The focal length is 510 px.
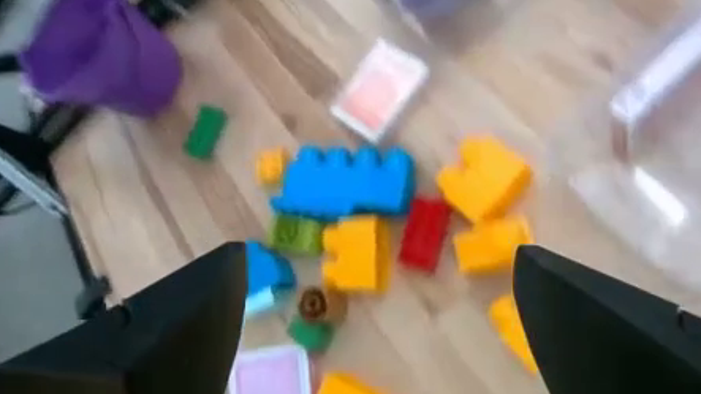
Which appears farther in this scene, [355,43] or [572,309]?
[355,43]

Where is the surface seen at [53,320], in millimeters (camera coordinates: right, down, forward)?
(-1120, 464, 1916)

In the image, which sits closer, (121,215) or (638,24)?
(638,24)

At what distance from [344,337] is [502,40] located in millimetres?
318

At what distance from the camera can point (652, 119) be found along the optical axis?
37.6 centimetres

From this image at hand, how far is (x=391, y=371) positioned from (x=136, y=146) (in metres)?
0.450

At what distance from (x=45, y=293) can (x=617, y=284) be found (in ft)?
7.510

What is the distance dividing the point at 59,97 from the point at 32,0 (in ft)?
1.693

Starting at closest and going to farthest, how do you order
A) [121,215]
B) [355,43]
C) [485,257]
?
[485,257] < [355,43] < [121,215]

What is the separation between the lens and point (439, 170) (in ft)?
1.592

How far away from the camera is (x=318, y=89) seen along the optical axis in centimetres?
57.2

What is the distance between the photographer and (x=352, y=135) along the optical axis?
537 mm

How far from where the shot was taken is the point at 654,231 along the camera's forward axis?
0.398 m

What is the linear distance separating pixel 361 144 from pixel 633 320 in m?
0.462

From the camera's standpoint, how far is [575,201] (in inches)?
16.84

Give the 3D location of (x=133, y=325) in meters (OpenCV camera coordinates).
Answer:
(-0.029, 0.017, 0.069)

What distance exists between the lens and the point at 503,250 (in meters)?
0.406

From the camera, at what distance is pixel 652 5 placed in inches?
17.23

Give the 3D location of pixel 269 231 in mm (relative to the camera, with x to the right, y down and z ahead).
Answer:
(-83, 35, 528)

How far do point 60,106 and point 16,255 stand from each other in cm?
171.2

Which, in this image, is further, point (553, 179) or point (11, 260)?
point (11, 260)

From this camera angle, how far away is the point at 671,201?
1.304ft

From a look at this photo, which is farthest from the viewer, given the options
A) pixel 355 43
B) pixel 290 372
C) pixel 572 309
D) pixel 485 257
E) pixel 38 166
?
pixel 38 166
